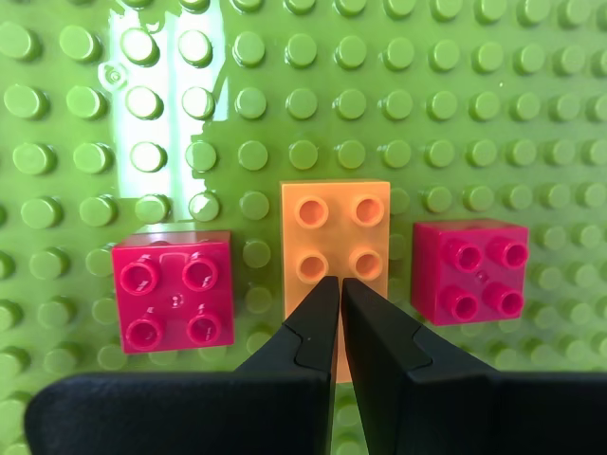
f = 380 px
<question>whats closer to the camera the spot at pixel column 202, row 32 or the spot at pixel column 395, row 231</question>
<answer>spot at pixel column 202, row 32</answer>
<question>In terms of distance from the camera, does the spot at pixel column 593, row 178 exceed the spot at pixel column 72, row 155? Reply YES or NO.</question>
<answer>YES</answer>
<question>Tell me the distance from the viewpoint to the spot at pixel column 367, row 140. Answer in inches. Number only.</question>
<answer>5.0</answer>
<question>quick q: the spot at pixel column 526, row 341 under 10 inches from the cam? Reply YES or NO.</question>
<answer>YES</answer>
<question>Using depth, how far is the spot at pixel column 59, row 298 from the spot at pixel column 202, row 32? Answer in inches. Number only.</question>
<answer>3.7</answer>
